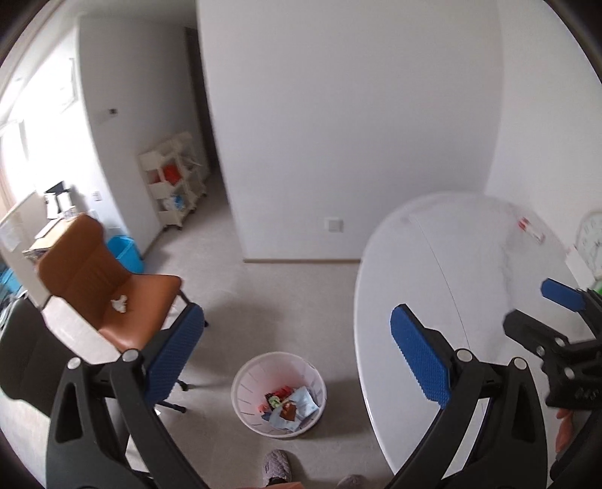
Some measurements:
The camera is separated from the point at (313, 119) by 1026 millimeters.
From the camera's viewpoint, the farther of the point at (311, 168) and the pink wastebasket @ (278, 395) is the point at (311, 168).
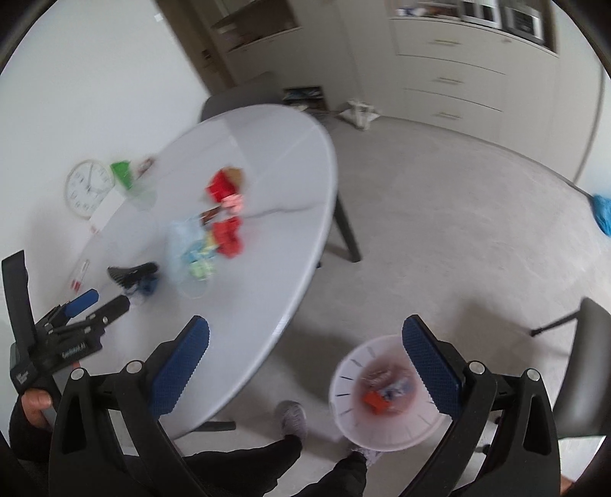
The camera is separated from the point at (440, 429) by 627 millimeters.
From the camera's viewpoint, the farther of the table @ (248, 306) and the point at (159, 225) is the point at (159, 225).
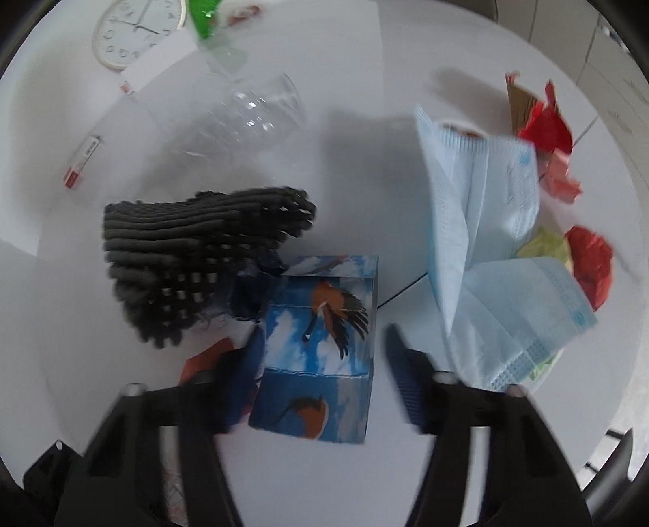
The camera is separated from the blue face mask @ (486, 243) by 118 millimeters.
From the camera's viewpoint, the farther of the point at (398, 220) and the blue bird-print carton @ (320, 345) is the point at (398, 220).
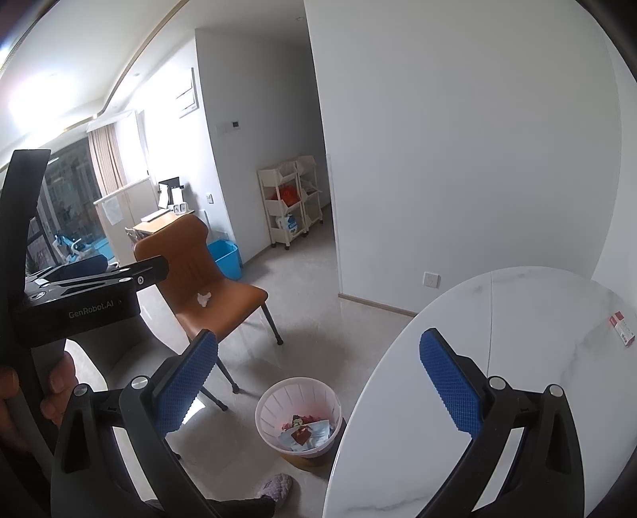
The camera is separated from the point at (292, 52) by 2130 millimeters.
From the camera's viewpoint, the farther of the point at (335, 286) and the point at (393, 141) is the point at (335, 286).
